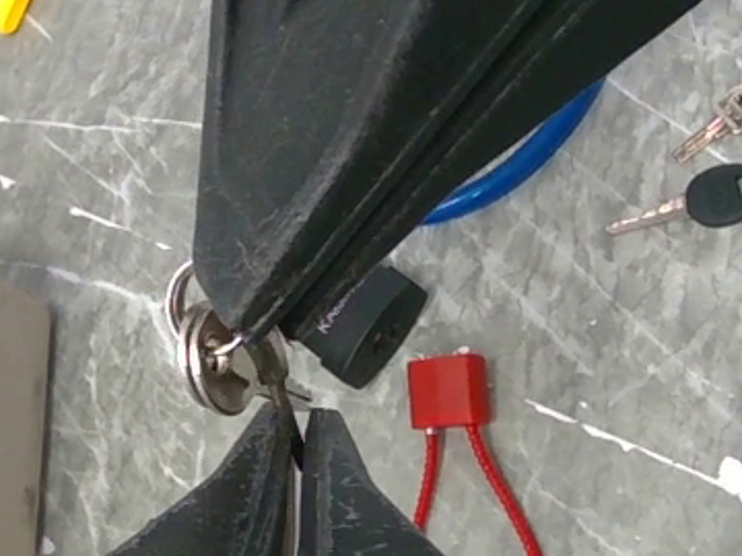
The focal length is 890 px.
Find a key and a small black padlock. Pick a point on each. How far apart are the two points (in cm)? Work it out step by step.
Key: at (720, 200), depth: about 37.4 cm
Small black padlock: at (355, 338), depth: about 41.0 cm
Offset across the image: about 16.4 cm
Depth offset = 41.0 - 37.4 = 3.6 cm
Straight-line distance = sqrt(offset across the image^2 + depth offset^2) = sqrt(16.4^2 + 3.6^2) = 16.8 cm
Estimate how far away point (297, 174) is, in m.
0.10
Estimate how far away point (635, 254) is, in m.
0.39
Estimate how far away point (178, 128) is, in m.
0.54
